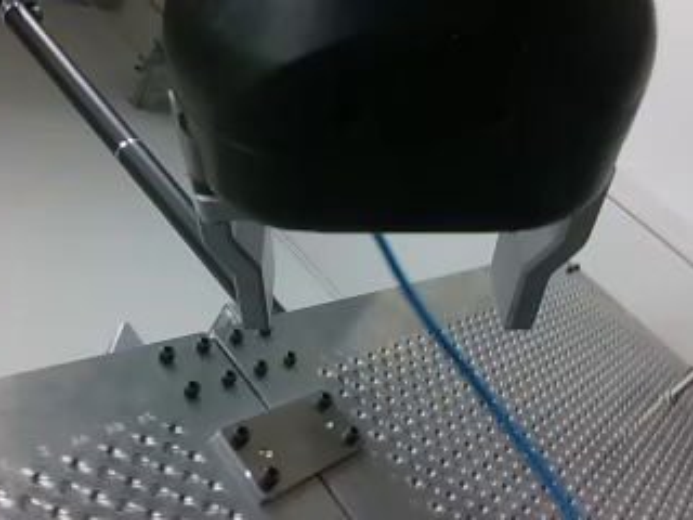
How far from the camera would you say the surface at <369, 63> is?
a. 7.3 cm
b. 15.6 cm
a
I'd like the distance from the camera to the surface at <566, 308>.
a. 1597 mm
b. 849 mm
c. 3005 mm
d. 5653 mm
b
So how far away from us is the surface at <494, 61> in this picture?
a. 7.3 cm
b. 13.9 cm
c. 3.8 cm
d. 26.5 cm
a
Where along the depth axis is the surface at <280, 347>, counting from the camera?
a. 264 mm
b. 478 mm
b
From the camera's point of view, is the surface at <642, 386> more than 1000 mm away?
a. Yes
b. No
b
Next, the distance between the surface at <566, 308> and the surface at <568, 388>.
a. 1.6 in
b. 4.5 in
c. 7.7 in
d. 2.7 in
c
